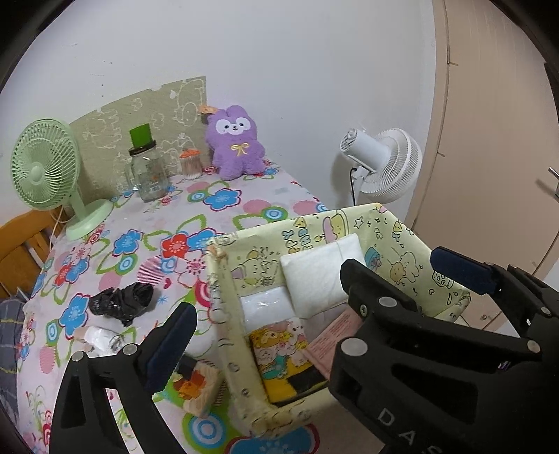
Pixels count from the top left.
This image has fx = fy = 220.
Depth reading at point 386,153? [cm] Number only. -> 60.6
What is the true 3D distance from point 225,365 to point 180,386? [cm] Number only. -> 9.6
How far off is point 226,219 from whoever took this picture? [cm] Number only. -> 37.9
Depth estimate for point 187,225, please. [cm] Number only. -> 37.2
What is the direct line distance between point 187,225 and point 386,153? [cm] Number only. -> 62.8
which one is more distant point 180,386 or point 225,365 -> point 180,386
